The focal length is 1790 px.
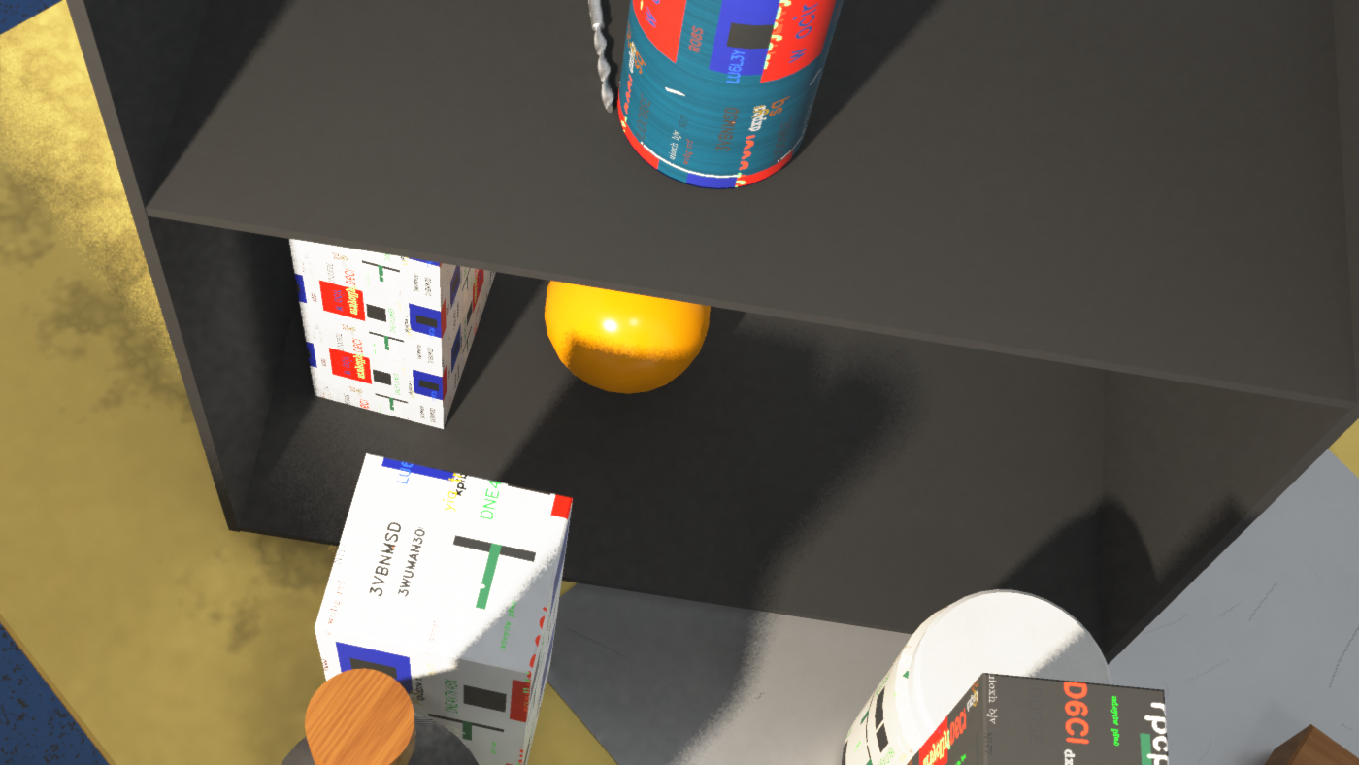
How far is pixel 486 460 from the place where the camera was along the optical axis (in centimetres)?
85.7

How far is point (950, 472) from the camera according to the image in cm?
88.1

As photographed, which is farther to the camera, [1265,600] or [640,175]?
[1265,600]

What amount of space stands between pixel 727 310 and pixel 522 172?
313mm

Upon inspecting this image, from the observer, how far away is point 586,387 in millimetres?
880

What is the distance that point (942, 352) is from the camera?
0.911 meters

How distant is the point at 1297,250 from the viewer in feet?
2.058

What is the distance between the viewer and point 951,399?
899 mm

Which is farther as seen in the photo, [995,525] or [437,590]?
[995,525]

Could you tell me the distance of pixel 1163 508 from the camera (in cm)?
78.7

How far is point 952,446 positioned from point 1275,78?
28.1 centimetres

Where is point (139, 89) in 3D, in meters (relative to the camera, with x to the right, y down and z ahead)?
(-0.168, -0.091, 0.558)

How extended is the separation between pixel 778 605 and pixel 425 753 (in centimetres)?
30.0

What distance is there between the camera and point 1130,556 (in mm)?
823

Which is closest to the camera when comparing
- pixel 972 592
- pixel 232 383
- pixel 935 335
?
pixel 935 335

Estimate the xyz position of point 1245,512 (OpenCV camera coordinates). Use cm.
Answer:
(21.7, 5.0, 68.7)

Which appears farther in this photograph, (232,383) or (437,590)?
(232,383)

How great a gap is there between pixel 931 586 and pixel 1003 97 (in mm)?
288

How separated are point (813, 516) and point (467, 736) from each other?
0.760 feet

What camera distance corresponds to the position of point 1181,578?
748 millimetres

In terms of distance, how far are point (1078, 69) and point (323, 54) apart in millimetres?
271

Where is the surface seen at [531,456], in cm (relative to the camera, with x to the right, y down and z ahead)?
(-7.1, 3.6, 86.1)

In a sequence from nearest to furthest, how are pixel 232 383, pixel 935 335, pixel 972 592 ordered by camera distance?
pixel 935 335 → pixel 232 383 → pixel 972 592
